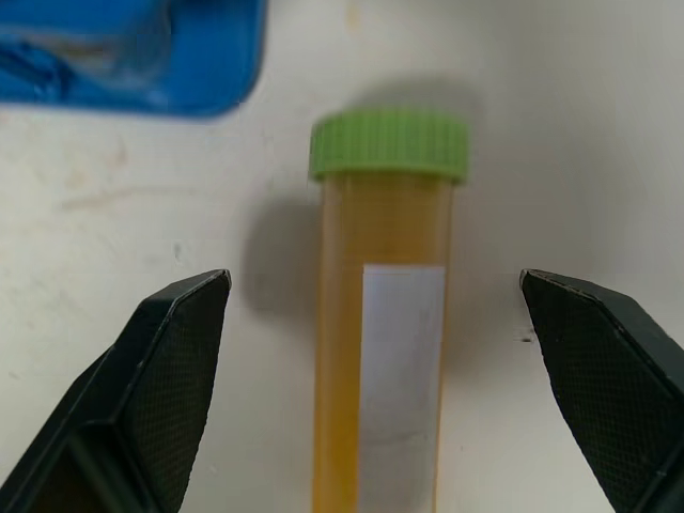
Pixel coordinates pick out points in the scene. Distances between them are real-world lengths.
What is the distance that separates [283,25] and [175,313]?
8.5 centimetres

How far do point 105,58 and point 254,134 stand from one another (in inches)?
1.53

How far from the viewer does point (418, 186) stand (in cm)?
8.5

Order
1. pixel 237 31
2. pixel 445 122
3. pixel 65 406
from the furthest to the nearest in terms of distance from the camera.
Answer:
pixel 237 31, pixel 445 122, pixel 65 406

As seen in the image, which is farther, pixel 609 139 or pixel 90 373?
pixel 609 139

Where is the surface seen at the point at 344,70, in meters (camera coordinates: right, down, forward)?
(0.002, -0.050, 0.113)

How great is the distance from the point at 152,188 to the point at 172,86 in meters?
0.028

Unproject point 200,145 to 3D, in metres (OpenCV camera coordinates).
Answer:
(-0.038, -0.031, 0.116)

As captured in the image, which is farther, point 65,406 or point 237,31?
point 237,31

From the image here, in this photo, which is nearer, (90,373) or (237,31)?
(90,373)

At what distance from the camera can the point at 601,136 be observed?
110 mm

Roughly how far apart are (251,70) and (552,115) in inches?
3.13

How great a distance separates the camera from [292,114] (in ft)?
0.375

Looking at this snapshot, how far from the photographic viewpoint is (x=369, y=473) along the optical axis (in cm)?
8.6

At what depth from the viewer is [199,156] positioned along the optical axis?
0.116m

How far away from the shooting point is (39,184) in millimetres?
118

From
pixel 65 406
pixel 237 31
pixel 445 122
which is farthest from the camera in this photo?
pixel 237 31

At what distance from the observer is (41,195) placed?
0.118 meters

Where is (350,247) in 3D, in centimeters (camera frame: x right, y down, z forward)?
(0.2, -0.2, 8.6)

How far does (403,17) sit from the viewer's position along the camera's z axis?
4.38 inches

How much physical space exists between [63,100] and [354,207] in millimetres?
86

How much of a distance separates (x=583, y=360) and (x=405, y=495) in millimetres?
45

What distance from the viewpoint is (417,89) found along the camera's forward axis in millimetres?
111
